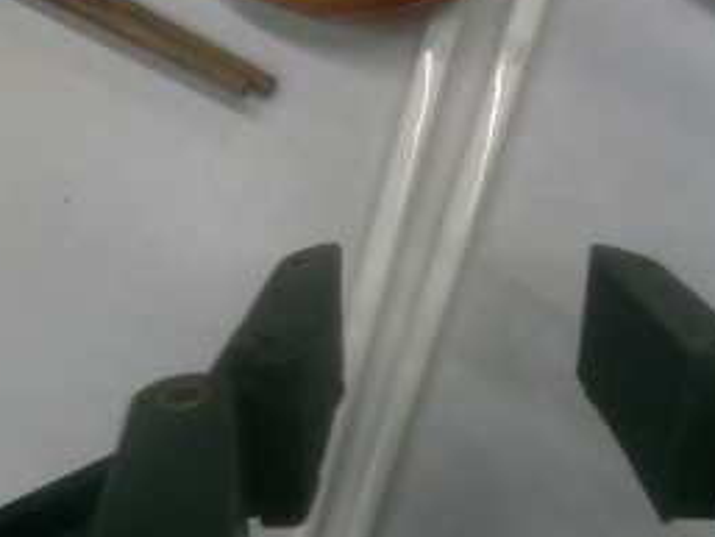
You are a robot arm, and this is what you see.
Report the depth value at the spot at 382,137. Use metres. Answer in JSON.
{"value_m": 0.134}
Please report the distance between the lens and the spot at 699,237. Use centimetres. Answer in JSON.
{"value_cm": 12.6}
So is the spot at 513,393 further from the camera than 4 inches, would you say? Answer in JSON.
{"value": true}
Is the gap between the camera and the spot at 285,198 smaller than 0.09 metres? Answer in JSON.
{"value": false}
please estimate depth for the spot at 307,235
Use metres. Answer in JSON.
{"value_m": 0.135}
